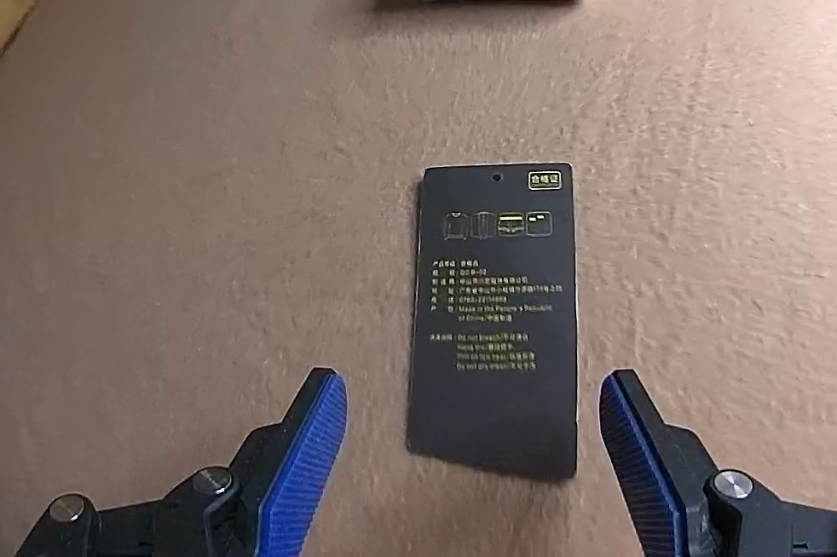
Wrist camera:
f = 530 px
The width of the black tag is 2 in.
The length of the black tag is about 4 in.
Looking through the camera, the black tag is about 6 in away.
